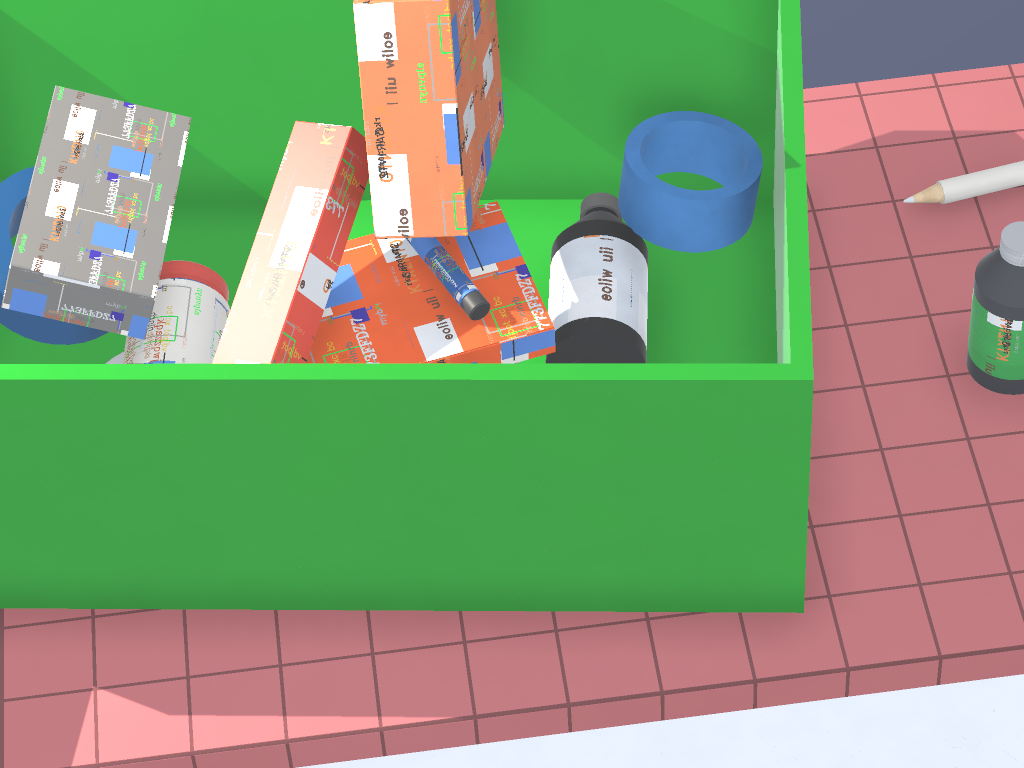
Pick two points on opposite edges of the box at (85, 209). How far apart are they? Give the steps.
Real size ≈ 9.3 cm
Edges: (27, 196), (169, 228)
Apparent size = √((169 - 27)² + (228 - 196)²) = 146 px
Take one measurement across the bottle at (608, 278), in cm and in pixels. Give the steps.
Real size ≈ 6.7 cm
Edges: (550, 277), (647, 279)
Apparent size = √((647 - 550)² + (279 - 277)²) = 97 px
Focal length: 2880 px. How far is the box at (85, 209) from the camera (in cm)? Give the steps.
Depth = focal length · real size / apparent size = 2880 · 9.3 / 146 = 183.5 cm
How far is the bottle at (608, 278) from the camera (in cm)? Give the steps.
Depth = focal length · real size / apparent size = 2880 · 6.7 / 97 = 198.9 cm
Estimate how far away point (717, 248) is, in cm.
201.3
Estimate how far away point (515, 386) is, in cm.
171.6
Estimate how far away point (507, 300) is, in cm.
185.9
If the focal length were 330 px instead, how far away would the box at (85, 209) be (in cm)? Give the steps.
Depth = focal length · real size / apparent size = 330 · 9.3 / 146 = 21.0 cm
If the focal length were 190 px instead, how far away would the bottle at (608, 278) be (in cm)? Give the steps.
Depth = focal length · real size / apparent size = 190 · 6.7 / 97 = 13.1 cm
